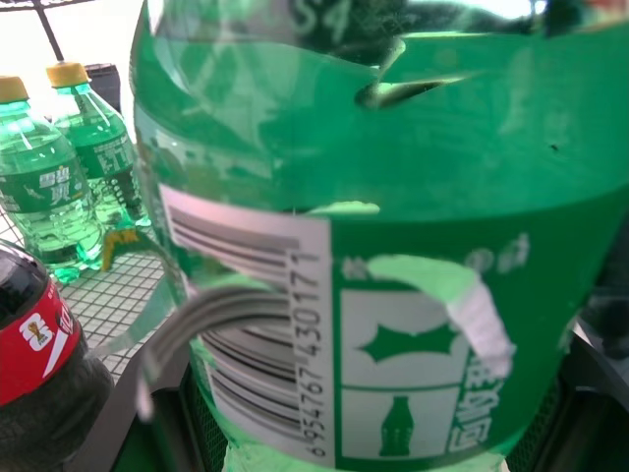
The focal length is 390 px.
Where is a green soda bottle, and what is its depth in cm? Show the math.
Pixel: (94, 128)
Edges: (61, 63), (135, 223)
Span in pixels = sqrt((135 - 61)^2 + (223 - 63)^2) = 176 px
True span: about 14.7 cm
Depth = focal length * true span / span in pixels = 390 * 14.7 / 176 = 32.6 cm
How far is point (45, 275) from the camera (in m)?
0.176
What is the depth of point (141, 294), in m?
0.322
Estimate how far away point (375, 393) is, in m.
0.053
